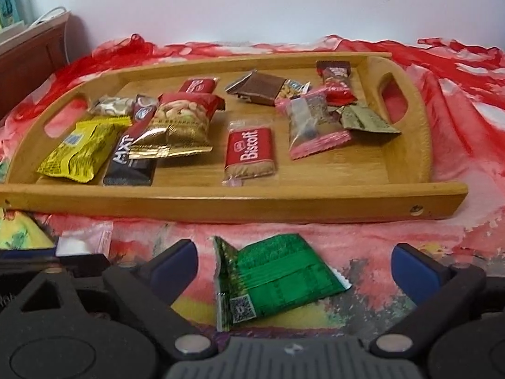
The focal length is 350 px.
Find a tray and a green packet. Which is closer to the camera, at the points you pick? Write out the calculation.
Tray: at (400, 160), depth ≈ 23.1 cm
Green packet: at (276, 274), depth ≈ 16.7 cm
Depths: 16.7 < 23.1
Closer to the camera: green packet
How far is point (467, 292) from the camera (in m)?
0.072
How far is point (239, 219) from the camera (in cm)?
20.8
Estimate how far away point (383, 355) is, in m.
0.055
